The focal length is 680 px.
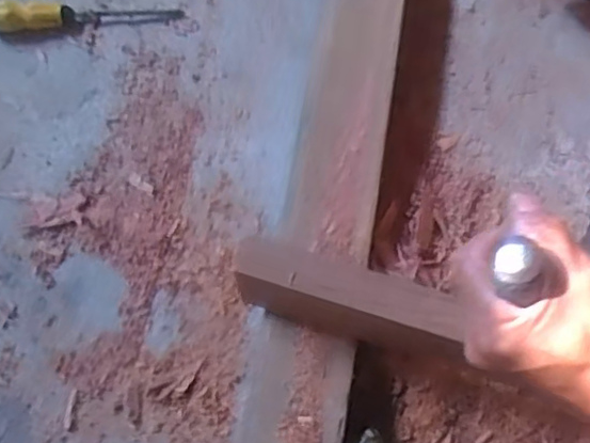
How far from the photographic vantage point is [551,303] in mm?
336

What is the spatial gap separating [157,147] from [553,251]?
0.443 m

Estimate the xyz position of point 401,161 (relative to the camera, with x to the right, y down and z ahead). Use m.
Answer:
(0.103, -0.058, 0.655)

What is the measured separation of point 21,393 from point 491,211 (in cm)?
46.0

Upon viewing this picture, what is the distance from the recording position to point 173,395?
59.9cm

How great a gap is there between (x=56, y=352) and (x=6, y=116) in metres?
0.253

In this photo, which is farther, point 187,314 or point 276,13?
point 276,13

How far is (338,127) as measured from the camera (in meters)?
0.625

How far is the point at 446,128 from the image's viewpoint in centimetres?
67.9

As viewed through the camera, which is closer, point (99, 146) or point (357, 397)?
point (357, 397)

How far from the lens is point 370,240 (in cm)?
60.6

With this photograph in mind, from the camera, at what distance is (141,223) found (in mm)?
651

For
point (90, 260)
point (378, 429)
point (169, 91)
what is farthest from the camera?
point (169, 91)

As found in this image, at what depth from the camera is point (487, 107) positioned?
2.275 ft

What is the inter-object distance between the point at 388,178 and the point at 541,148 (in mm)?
162

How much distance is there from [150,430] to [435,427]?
244 millimetres

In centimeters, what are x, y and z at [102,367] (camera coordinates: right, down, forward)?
(-17.1, 13.0, 60.8)

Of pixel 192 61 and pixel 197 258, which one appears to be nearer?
pixel 197 258

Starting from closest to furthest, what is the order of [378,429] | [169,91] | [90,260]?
1. [378,429]
2. [90,260]
3. [169,91]

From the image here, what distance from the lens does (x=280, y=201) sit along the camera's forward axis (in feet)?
2.156

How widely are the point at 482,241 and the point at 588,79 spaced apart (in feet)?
1.406

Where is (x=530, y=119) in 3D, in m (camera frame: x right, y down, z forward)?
(0.239, -0.104, 0.690)

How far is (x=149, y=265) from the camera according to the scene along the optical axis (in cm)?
63.7
